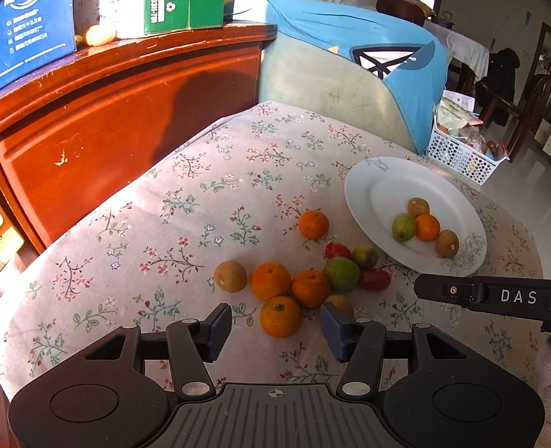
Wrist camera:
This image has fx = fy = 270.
> Tell me how far into the scene the wooden cabinet at (x=122, y=110) sits, measured from the camera.
a) 42.9 cm
b) 26.4 cm
b
> Tell me how far into the scene point (x=482, y=249) sits, measured from the camera.
a) 26.9 cm
b) 19.0 cm
a
> Tell me how far into the scene the flowered cloth at (x=137, y=224) sits, measured from the camera.
a) 98.5 cm
b) 189.3 cm
c) 51.3 cm
d) 26.7 cm
d
> Tell me how far into the scene point (x=99, y=119) sits, measured from the camera.
a) 43.6 cm
b) 24.2 cm
c) 13.4 cm
b
> Tell me how far into the scene point (x=57, y=260) sits, measured from the camera.
a) 22.0 cm
b) 104.8 cm
c) 48.0 cm
a
